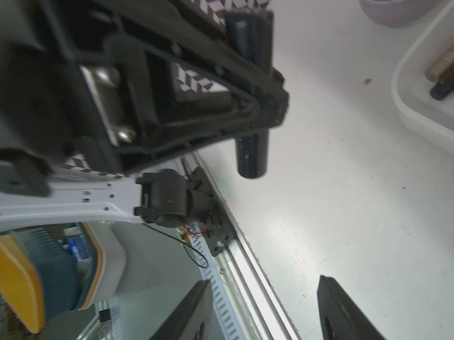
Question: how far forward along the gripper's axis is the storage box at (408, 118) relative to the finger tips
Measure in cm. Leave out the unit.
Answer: 16.0

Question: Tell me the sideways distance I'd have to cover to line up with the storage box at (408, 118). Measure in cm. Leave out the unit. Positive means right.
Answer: +17.2

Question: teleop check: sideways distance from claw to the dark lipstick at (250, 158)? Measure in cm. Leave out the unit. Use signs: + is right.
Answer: -0.5

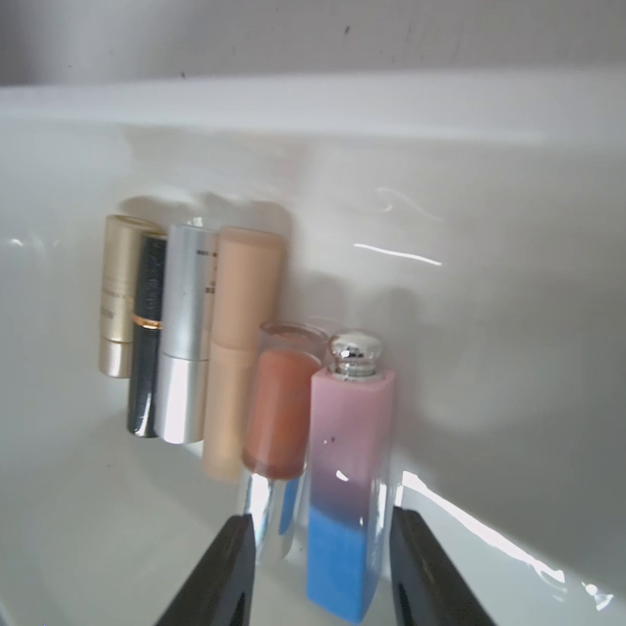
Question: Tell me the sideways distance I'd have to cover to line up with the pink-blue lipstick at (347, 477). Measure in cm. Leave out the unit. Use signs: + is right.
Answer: +0.8

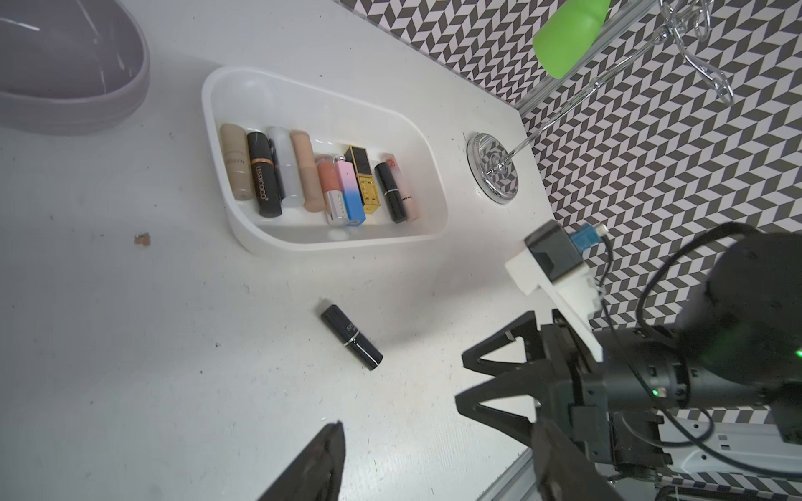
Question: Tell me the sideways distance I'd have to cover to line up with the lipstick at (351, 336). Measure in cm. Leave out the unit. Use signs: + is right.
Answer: -7.8

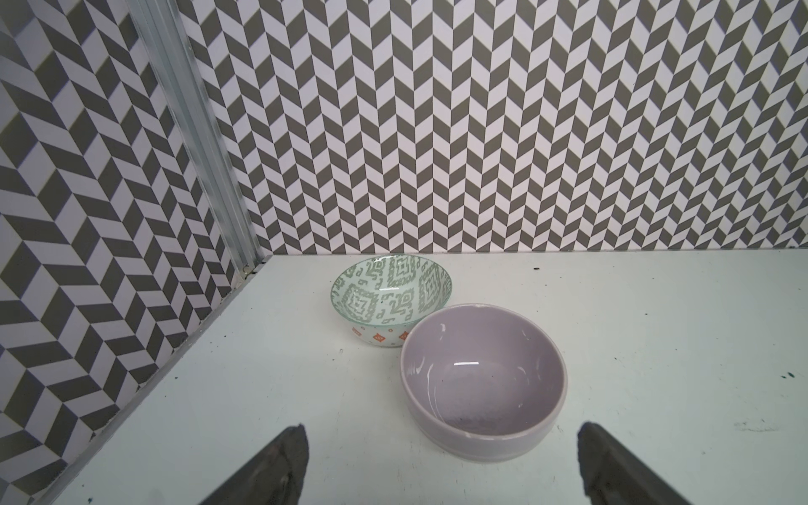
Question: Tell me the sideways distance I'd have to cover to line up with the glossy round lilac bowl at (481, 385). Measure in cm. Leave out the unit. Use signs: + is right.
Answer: +4.6

